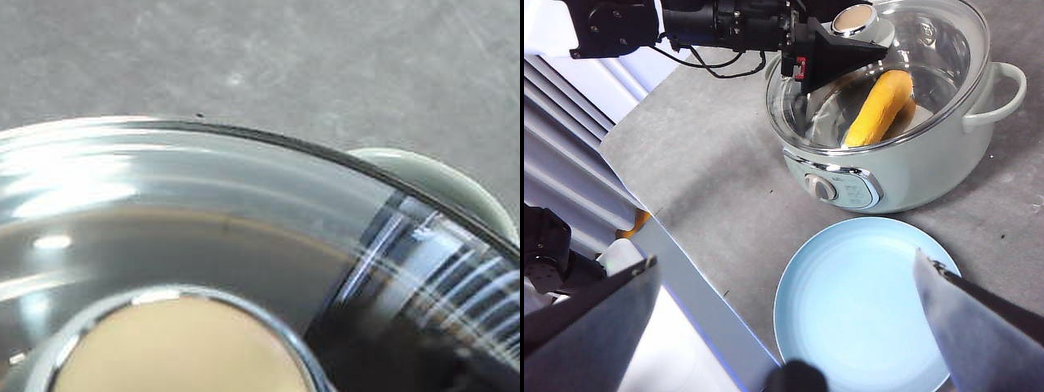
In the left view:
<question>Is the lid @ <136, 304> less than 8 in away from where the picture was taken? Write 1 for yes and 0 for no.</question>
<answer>1</answer>
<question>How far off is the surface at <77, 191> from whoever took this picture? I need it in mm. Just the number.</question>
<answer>216</answer>
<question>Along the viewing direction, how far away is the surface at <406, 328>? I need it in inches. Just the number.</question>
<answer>8.6</answer>
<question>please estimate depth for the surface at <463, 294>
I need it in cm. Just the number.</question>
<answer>21.1</answer>
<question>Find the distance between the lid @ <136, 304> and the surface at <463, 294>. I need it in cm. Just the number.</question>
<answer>12.0</answer>
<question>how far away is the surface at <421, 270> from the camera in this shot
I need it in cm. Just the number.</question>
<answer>21.7</answer>
